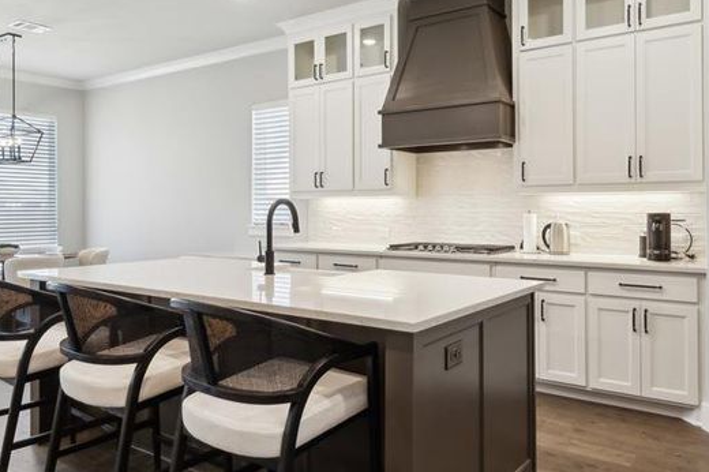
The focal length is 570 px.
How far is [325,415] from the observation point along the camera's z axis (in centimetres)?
178

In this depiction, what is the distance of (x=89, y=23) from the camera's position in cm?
552

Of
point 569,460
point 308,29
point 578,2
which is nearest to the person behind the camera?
point 569,460

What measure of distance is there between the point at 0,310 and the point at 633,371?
11.0 feet

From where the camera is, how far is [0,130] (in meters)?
7.16

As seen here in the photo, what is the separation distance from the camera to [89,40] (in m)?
6.06

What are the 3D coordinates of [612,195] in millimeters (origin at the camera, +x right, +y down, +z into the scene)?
(1834, -288, 3937)

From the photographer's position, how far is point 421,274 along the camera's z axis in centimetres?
286

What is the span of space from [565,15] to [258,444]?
3.44 m

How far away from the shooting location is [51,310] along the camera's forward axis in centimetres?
267

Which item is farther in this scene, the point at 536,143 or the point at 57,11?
the point at 57,11

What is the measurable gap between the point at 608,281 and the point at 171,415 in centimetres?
258

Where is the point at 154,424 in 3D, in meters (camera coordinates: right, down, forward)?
(-0.85, 0.80, 2.56)

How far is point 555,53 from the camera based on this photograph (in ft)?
12.6

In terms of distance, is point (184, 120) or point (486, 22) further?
point (184, 120)

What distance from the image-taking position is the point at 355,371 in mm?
2061

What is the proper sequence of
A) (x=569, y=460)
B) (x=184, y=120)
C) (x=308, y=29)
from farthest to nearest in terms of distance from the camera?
(x=184, y=120), (x=308, y=29), (x=569, y=460)

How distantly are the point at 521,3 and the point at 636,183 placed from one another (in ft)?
5.06

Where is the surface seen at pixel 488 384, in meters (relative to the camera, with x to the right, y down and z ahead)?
(0.52, 0.56, 2.21)

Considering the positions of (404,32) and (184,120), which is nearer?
(404,32)

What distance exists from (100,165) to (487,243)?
5.74m

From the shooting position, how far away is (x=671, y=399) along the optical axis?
3.29 metres

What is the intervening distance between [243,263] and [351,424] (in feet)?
5.39
